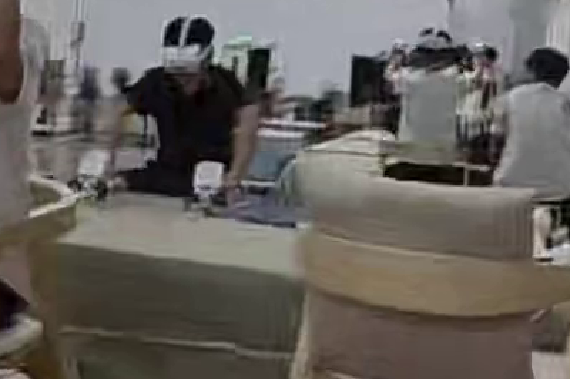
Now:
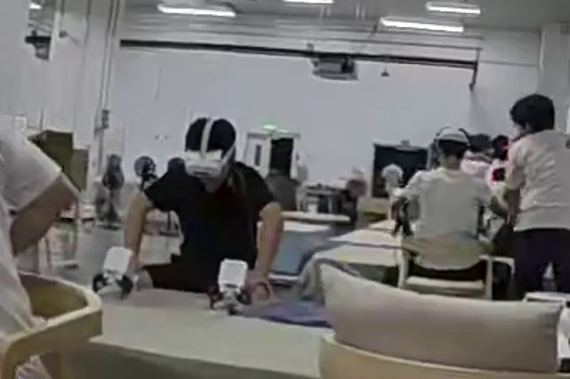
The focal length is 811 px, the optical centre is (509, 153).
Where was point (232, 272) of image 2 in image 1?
[208, 174]
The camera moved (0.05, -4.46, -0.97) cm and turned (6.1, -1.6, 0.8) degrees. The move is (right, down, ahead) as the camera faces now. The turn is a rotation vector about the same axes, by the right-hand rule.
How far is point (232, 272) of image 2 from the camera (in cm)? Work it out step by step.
In image 1: (208, 174)
Lens distortion: too large to triangulate
Estimated depth ≈ 286.6 cm
